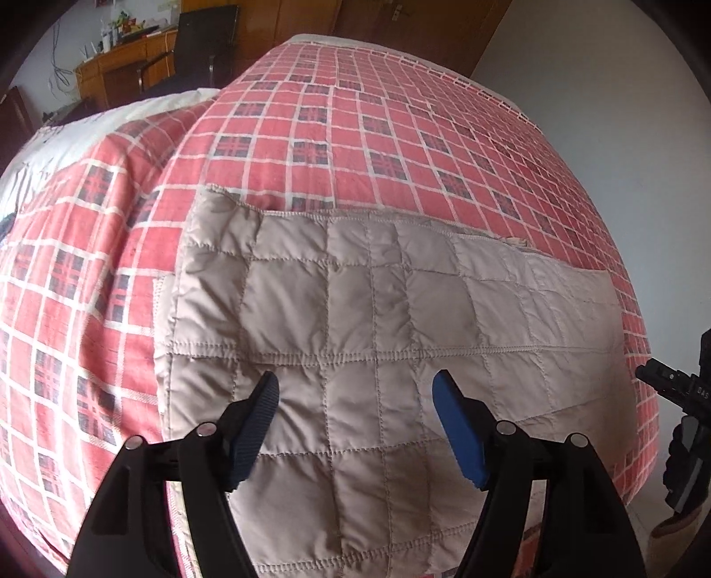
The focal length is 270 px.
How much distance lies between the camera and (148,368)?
0.480 feet

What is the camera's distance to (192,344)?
120mm

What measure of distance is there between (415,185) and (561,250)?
0.271 metres

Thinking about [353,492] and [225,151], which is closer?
[353,492]

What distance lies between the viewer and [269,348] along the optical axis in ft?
0.443

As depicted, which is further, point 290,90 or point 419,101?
point 419,101

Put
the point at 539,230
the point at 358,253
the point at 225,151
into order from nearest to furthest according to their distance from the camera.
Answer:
the point at 358,253, the point at 225,151, the point at 539,230

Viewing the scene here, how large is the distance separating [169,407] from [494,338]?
19.9 centimetres

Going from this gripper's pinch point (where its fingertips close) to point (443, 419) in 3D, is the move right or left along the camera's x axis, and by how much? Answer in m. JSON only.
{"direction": "right", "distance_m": 0.035}

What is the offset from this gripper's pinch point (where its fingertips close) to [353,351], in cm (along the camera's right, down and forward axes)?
(-0.1, -0.7, 1.7)

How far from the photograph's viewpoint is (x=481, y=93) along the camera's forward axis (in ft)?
2.095

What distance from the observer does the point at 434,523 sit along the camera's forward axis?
0.107 metres

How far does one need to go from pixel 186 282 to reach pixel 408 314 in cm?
13.3

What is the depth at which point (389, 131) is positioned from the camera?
335mm

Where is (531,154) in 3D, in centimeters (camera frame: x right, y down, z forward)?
(43.5, -35.8, 49.8)

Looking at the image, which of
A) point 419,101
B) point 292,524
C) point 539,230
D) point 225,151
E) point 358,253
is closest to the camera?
point 292,524

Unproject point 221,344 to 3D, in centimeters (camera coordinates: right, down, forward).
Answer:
(-6.7, 2.2, 12.5)

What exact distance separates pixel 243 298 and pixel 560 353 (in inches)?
9.54

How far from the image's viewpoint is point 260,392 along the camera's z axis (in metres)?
0.093

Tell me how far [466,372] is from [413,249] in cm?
9.5

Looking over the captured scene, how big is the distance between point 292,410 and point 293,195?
0.636ft

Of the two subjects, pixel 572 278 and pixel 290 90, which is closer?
pixel 572 278

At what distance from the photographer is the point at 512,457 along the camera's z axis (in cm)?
5.8

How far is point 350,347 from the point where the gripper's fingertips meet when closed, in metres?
0.020

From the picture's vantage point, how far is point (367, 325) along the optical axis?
0.509 ft

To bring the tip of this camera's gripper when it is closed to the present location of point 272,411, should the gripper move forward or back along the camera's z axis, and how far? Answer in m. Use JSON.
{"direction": "back", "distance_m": 0.030}

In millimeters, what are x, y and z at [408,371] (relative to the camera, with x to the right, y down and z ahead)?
(30, 40, 147)
